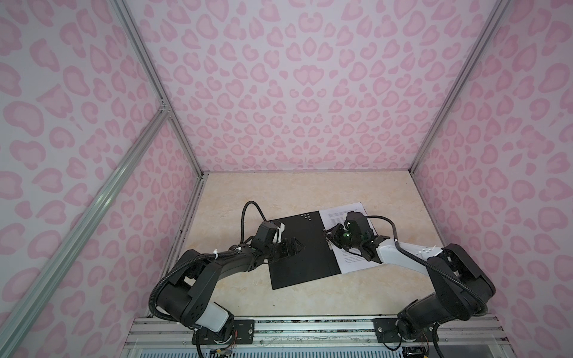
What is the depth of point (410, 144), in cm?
114.3
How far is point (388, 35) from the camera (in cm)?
79.0
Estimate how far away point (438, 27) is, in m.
0.771
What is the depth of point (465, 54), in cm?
82.7
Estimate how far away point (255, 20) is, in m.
0.760
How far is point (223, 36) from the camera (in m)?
0.791
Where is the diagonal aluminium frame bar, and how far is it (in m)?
(73, 233), 0.551 m
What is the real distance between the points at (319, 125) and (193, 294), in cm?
86.0
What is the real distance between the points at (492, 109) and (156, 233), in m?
1.342
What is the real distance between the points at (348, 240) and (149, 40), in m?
0.991
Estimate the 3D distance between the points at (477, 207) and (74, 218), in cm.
130.0
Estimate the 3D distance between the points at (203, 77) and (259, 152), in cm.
41.6
